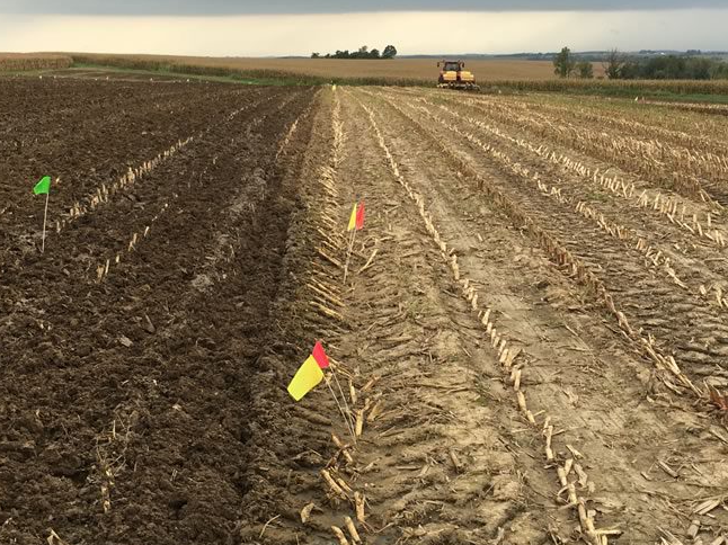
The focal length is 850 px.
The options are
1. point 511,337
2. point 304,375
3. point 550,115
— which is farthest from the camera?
point 550,115

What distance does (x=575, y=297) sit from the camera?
8903mm

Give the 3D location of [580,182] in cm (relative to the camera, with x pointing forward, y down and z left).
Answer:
(1587, -169, -407)

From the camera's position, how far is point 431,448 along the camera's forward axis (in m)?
5.78

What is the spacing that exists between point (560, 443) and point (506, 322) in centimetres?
253

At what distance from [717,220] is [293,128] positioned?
51.1 ft

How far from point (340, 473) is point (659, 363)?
10.1ft

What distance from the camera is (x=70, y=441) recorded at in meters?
5.60

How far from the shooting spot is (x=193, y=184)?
49.1 ft

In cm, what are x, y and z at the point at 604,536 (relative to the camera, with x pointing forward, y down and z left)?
(469, 140, -129)

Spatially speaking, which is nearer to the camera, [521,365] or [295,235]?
[521,365]

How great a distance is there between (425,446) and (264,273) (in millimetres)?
4385

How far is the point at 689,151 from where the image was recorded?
2071 centimetres

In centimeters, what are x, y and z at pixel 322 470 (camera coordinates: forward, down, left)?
(550, 123, 26)

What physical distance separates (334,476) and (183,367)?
1.95m

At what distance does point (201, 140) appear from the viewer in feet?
71.2

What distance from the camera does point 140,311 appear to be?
8.17 meters

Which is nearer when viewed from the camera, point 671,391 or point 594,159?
point 671,391

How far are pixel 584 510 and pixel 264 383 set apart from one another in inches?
110

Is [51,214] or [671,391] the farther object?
[51,214]

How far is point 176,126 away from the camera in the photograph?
80.0 feet

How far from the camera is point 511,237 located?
11.6m

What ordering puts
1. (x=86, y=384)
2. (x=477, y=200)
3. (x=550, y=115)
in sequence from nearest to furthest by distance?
(x=86, y=384)
(x=477, y=200)
(x=550, y=115)
